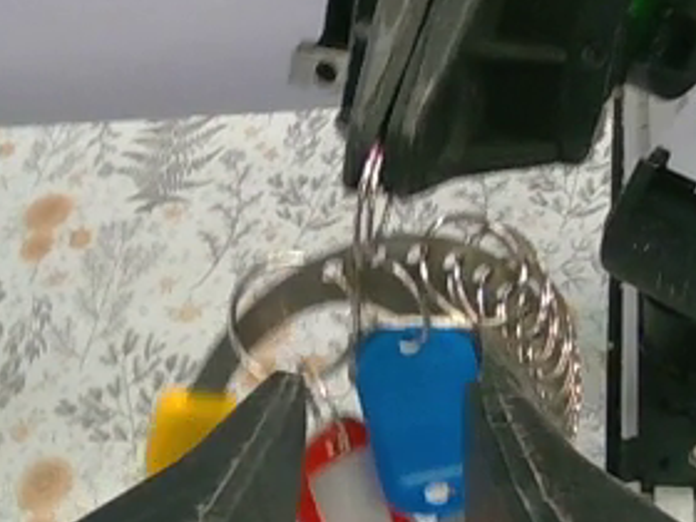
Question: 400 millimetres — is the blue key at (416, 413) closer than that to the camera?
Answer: Yep.

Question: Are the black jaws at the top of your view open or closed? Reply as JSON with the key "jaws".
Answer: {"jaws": "closed"}

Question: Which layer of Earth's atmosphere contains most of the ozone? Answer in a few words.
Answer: The stratosphere

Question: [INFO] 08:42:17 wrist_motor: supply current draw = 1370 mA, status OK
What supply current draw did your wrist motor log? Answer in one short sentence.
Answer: The wrist motor logged a supply current draw of 1370 mA.

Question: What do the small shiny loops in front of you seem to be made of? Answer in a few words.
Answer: Silvery metal

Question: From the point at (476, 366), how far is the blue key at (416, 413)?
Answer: 14 millimetres.

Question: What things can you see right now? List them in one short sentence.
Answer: I can see blue, red and yellow tags, a large ring with many small rings on it, black gripper parts and a surface with a plant pattern.

